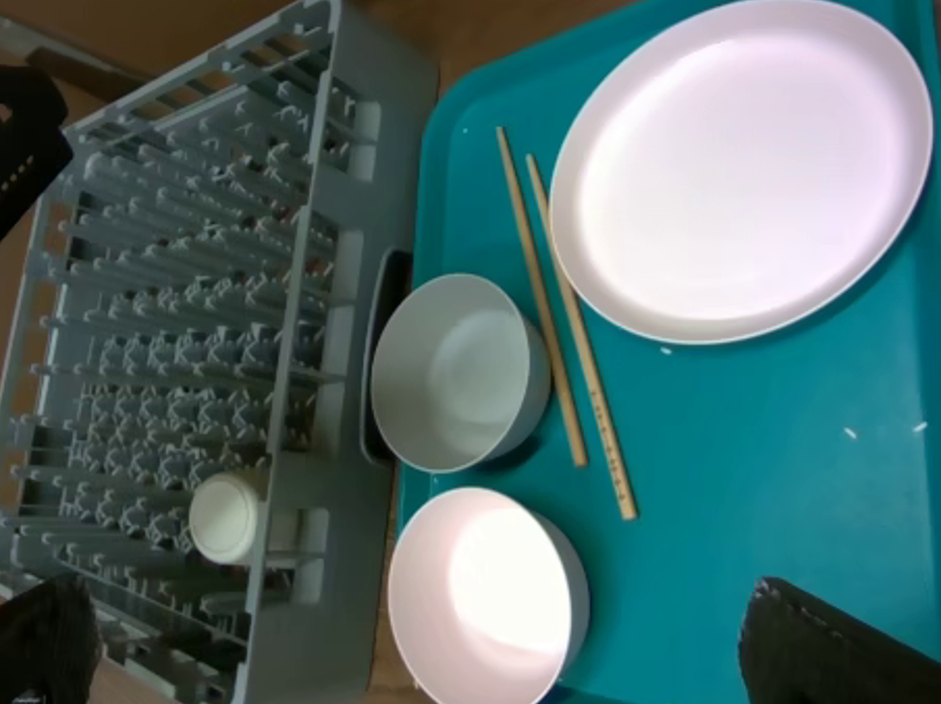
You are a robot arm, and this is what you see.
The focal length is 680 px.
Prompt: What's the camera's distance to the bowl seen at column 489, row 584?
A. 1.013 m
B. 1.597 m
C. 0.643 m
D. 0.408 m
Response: D.

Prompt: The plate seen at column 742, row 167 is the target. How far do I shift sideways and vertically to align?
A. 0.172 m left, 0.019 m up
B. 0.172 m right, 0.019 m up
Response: B.

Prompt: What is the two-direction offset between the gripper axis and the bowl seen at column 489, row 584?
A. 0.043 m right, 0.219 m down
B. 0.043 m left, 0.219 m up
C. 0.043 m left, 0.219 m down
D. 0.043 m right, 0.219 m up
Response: A.

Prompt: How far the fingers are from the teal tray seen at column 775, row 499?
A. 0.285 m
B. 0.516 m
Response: A.

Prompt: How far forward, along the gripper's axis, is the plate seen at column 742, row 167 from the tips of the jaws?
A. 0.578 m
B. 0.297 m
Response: B.

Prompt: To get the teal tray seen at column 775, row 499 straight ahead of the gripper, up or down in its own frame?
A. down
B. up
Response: A.

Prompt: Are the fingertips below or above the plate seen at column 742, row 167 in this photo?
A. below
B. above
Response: A.

